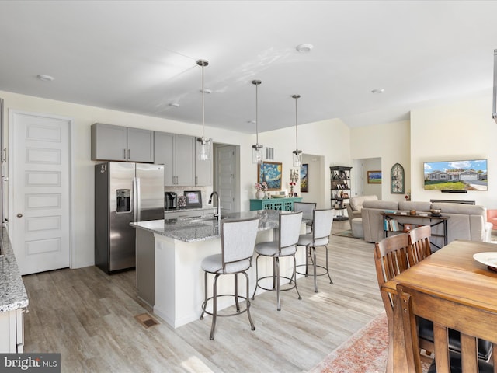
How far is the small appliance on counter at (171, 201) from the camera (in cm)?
535.5
